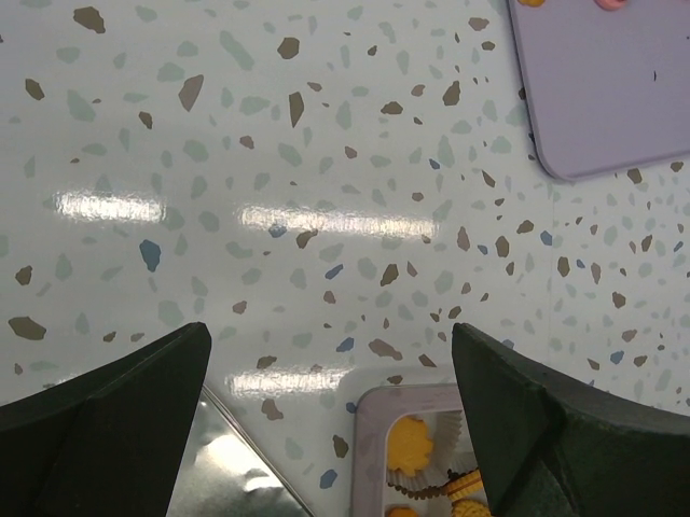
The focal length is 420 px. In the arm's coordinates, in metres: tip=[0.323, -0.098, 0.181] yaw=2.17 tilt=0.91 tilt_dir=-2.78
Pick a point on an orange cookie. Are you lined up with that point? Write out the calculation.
Orange cookie: at (411, 447)
Going straight down, the gripper lands at: (271, 301)
Error right in the image ≈ 0.101 m
Error up in the image ≈ -0.110 m
Image right, in the arm's axes = (cos(yaw), sin(yaw)) = (cos(2.17), sin(2.17)) = (-0.564, 0.826)
Image up, in the arm's axes = (-sin(yaw), cos(yaw)) = (-0.826, -0.564)
Move = error right × image right + error up × image up = 0.101 × (-0.564, 0.826) + (-0.110) × (-0.826, -0.564) = (0.034, 0.145) m
Target = tip + move = (0.323, -0.098) + (0.034, 0.145) = (0.357, 0.047) m
Distance to move = √(0.034² + 0.145²) = 0.149 m
Lined up (within 0.02 m)? 0.149 ≥ 0.02, so no
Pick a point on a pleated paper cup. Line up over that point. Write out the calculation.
Pleated paper cup: at (444, 424)
Going straight down, the gripper lands at: (271, 301)
Error right in the image ≈ 0.132 m
Error up in the image ≈ -0.097 m
Image right, in the arm's axes = (cos(yaw), sin(yaw)) = (cos(2.17), sin(2.17)) = (-0.564, 0.826)
Image up, in the arm's axes = (-sin(yaw), cos(yaw)) = (-0.826, -0.564)
Move = error right × image right + error up × image up = 0.132 × (-0.564, 0.826) + (-0.097) × (-0.826, -0.564) = (0.006, 0.164) m
Target = tip + move = (0.323, -0.098) + (0.006, 0.164) = (0.329, 0.066) m
Distance to move = √(0.006² + 0.164²) = 0.164 m
Already lined up (within 0.02 m)? 0.164 ≥ 0.02, so no
